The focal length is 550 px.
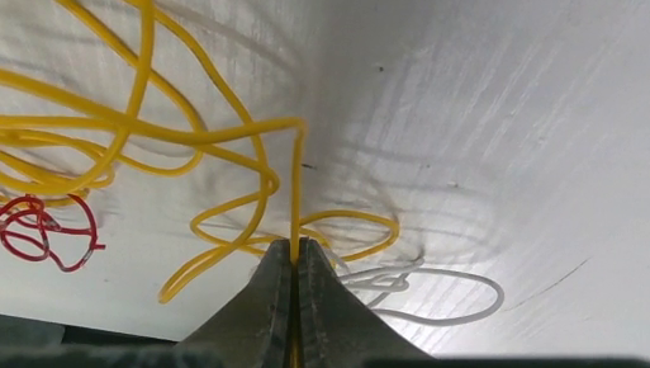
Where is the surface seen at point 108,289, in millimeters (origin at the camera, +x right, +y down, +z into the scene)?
(-92, 45, 226)

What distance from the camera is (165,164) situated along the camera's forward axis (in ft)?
0.455

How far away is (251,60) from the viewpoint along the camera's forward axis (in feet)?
0.345

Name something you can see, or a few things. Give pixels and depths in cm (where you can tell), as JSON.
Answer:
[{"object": "yellow cable", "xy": [295, 184]}, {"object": "white cable", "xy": [433, 320]}, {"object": "bench", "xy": [584, 64], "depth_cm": 9.9}]

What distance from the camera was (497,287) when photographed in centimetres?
18.5

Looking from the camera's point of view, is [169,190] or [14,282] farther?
[14,282]

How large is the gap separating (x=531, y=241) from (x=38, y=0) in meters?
0.134

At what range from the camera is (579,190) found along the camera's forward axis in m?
0.133

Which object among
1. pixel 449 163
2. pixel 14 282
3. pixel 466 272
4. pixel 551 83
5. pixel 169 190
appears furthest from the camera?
pixel 14 282

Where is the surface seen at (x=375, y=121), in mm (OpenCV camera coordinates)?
(11, -13, 118)

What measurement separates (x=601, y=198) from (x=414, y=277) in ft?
0.218

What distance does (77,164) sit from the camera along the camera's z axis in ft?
0.464

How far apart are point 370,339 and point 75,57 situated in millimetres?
81

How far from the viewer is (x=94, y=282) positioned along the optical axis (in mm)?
220

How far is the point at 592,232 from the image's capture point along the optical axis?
5.87 inches

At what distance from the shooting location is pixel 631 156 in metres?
0.120

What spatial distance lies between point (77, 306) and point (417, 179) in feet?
0.627

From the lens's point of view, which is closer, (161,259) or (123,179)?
(123,179)
